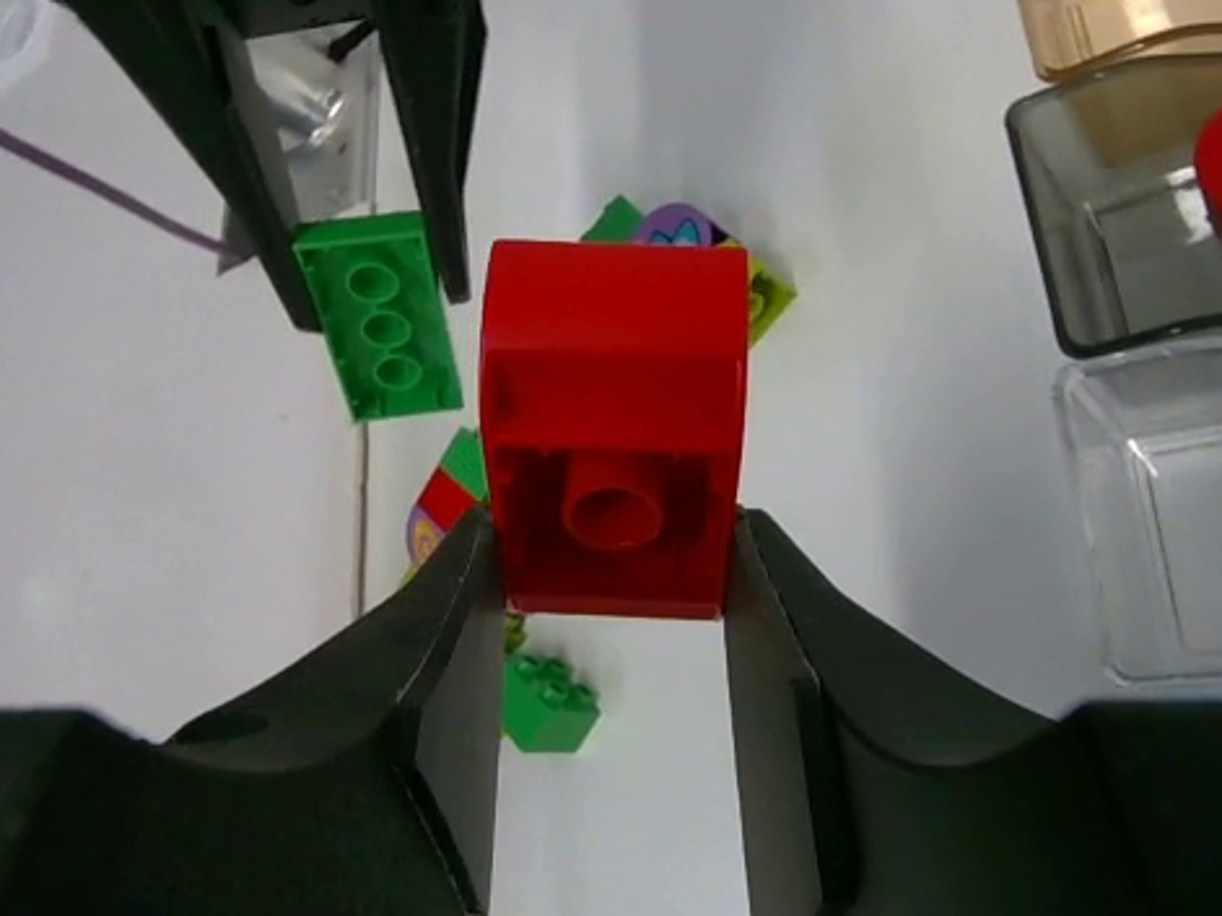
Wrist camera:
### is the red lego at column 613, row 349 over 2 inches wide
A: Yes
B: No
B

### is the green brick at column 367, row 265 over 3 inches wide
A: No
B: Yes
A

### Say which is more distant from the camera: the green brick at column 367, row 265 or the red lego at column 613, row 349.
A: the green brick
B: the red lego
A

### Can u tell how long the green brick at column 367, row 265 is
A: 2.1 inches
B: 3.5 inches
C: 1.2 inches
A

